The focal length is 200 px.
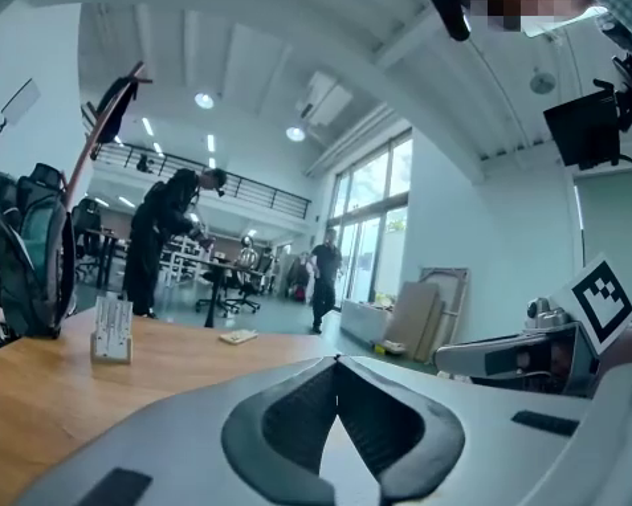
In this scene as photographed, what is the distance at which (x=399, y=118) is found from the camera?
3.500 metres

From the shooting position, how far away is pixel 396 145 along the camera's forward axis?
4037mm

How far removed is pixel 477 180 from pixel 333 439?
3.060 metres

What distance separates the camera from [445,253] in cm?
237.7

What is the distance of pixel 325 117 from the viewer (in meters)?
4.560

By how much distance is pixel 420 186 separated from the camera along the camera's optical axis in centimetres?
300.3

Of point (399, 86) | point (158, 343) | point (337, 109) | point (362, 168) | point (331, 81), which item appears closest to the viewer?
point (158, 343)

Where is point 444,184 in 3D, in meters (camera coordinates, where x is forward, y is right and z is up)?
(2.593, 1.913, 1.043)

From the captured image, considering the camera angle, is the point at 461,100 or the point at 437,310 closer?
the point at 461,100

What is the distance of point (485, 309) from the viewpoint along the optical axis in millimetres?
1751

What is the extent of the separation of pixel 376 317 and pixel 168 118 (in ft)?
22.096

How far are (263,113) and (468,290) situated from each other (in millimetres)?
6106

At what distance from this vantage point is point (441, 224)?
8.288 ft

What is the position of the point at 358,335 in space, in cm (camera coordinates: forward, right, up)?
(280.4, 62.1, -123.8)

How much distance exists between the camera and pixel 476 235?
6.730ft

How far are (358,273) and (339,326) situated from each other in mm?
1420

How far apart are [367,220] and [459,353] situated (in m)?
4.502

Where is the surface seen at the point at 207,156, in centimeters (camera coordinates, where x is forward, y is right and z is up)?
(502.5, -307.1, 269.3)

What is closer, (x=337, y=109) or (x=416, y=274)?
(x=416, y=274)

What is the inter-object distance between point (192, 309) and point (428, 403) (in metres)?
3.100

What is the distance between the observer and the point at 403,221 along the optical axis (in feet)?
11.523

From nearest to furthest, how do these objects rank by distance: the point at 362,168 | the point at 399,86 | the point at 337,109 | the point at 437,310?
the point at 399,86, the point at 437,310, the point at 337,109, the point at 362,168

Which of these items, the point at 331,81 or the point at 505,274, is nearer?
the point at 505,274
